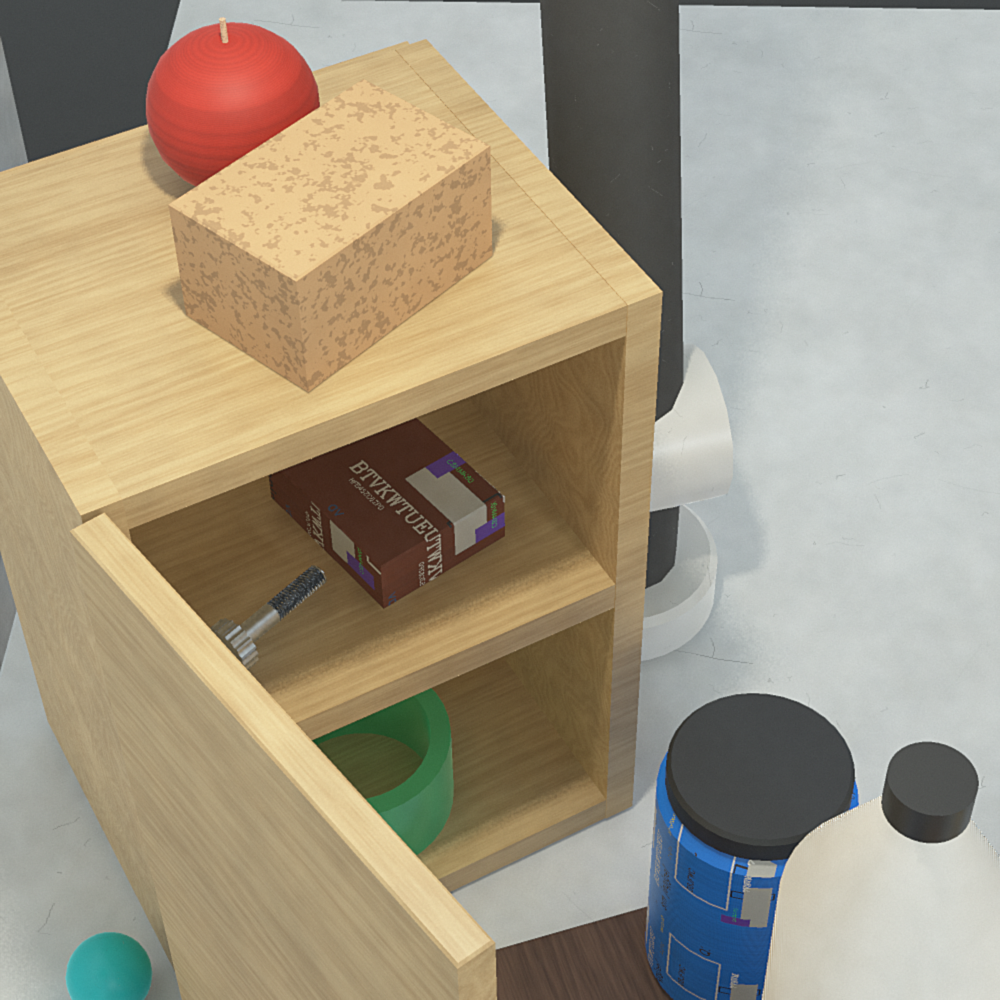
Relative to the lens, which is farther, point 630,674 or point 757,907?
point 630,674

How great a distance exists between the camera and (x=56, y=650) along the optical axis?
94.3cm

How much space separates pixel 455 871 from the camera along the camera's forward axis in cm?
101.1

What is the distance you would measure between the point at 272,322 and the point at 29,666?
0.43 metres

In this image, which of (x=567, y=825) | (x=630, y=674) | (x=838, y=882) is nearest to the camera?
(x=838, y=882)

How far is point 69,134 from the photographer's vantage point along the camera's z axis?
8.925 feet

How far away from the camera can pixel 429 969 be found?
626 mm

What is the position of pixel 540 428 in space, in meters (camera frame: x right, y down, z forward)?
(0.018, -0.032, 0.932)

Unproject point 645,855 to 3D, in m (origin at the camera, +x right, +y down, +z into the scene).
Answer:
(0.073, 0.177, 1.038)

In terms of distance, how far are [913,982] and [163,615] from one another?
283mm

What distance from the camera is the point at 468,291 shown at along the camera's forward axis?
80.9 cm

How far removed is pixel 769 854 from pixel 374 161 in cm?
33.0

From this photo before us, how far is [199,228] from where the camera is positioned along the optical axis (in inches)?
29.74

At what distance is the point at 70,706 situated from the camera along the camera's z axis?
0.97m

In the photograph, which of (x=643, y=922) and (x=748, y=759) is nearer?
(x=748, y=759)

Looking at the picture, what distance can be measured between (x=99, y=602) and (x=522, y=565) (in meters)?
0.24

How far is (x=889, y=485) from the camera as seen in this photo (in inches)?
47.70
